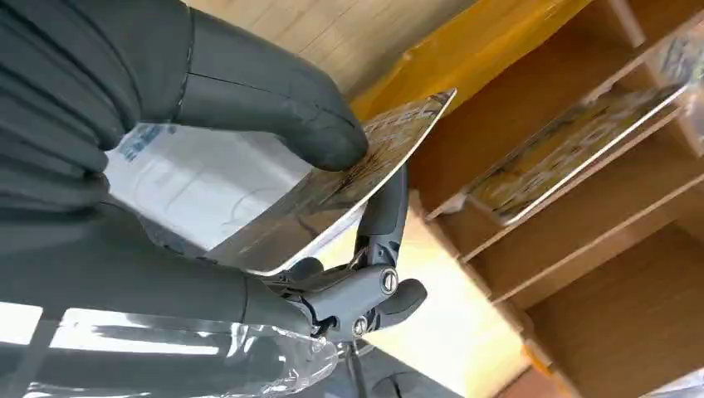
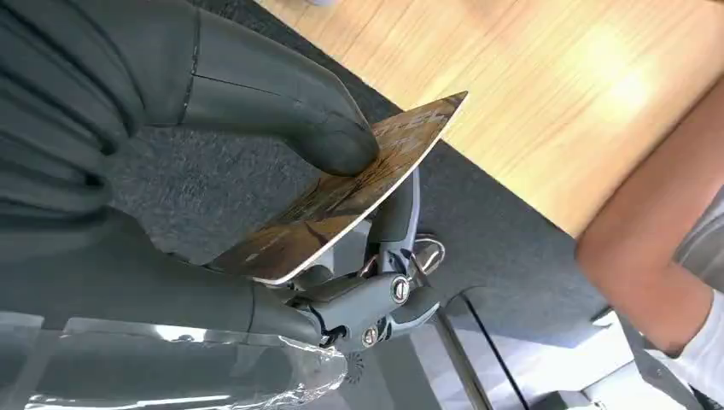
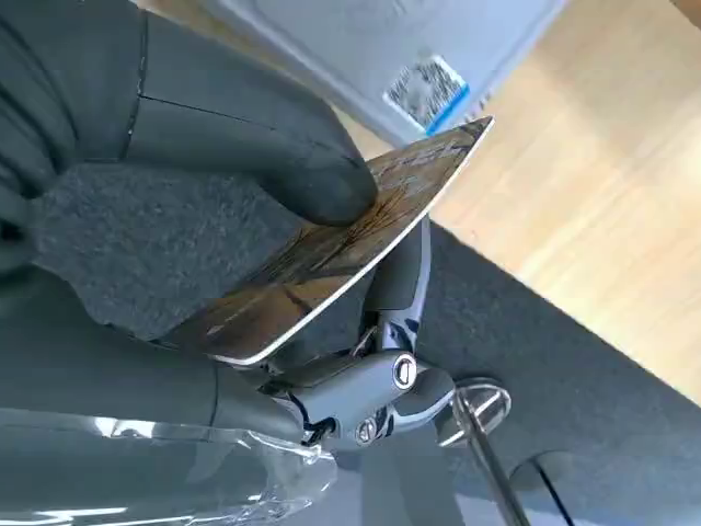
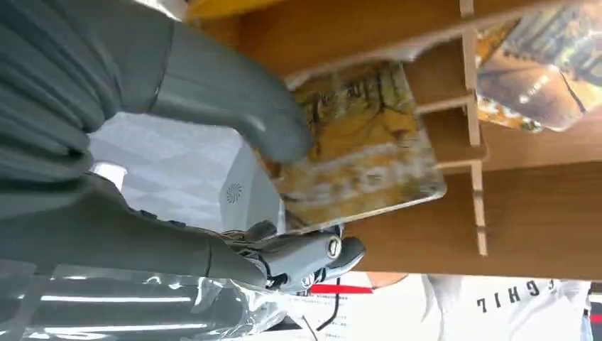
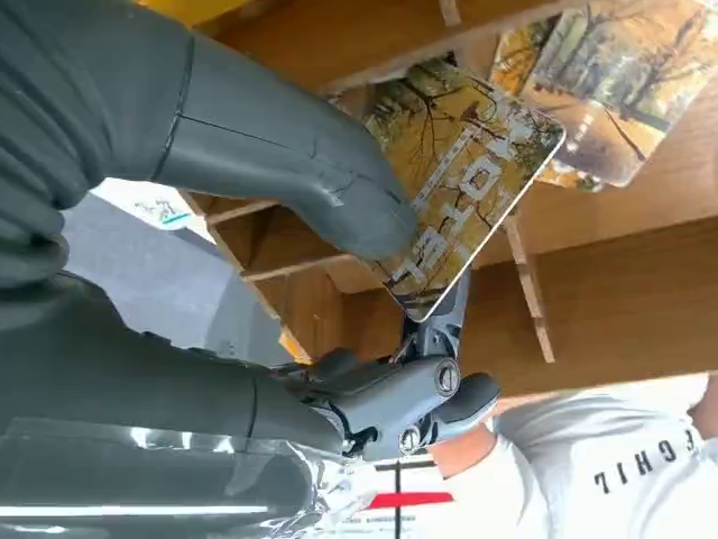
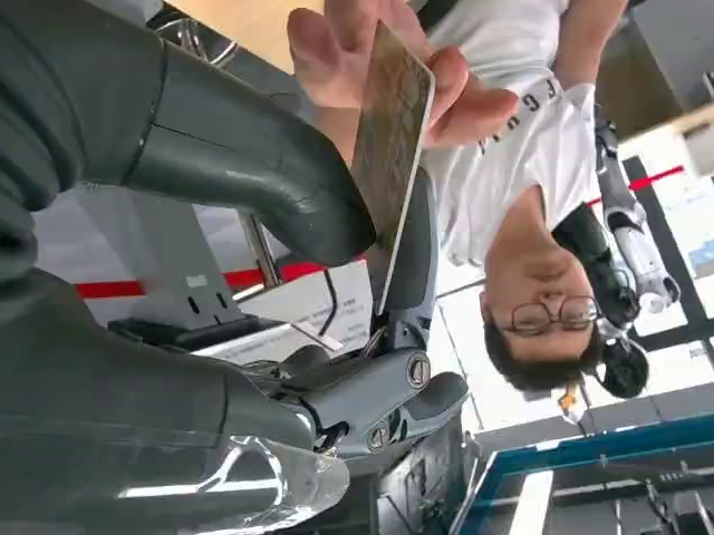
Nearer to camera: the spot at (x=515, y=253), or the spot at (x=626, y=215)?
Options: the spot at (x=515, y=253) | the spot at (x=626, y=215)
the spot at (x=515, y=253)
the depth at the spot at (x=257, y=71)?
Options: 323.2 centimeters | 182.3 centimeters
182.3 centimeters
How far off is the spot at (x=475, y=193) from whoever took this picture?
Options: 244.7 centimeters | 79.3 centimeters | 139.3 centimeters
79.3 centimeters
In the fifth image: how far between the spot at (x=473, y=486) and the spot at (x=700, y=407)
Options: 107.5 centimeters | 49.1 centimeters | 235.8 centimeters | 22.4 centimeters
49.1 centimeters
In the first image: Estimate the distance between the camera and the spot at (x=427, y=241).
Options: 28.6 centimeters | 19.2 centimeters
28.6 centimeters
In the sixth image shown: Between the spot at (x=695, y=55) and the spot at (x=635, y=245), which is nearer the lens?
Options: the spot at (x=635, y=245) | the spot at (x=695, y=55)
the spot at (x=635, y=245)
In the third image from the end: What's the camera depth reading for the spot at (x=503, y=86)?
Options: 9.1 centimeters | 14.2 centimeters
14.2 centimeters
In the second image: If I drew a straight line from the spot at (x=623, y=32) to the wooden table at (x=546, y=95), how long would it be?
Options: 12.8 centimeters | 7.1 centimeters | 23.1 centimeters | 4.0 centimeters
7.1 centimeters
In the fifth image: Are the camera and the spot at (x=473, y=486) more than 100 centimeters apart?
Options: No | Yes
No
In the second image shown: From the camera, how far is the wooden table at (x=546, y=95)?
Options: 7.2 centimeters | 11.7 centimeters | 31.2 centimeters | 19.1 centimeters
31.2 centimeters
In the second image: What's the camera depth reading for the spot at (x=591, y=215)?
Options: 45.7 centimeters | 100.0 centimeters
45.7 centimeters
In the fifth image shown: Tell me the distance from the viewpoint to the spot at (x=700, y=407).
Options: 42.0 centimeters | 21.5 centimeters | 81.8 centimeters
81.8 centimeters
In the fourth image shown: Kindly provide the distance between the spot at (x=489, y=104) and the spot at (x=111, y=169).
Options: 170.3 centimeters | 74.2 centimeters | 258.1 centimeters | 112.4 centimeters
258.1 centimeters
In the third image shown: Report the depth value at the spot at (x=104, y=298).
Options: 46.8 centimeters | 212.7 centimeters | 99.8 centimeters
99.8 centimeters
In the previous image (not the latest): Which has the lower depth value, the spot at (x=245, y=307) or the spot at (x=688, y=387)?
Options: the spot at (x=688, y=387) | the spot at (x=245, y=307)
the spot at (x=688, y=387)
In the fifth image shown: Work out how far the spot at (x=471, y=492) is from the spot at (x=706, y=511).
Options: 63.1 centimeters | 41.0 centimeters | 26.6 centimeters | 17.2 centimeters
41.0 centimeters
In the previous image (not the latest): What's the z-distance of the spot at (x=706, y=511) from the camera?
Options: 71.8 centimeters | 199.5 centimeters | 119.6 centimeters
71.8 centimeters
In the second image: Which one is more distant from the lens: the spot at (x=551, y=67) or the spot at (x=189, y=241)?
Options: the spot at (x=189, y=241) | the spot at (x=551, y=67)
the spot at (x=189, y=241)
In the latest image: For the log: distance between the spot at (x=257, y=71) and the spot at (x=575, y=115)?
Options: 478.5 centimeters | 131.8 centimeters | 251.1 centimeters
131.8 centimeters
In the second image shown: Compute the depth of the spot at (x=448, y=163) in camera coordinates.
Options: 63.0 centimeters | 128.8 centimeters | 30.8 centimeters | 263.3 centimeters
128.8 centimeters
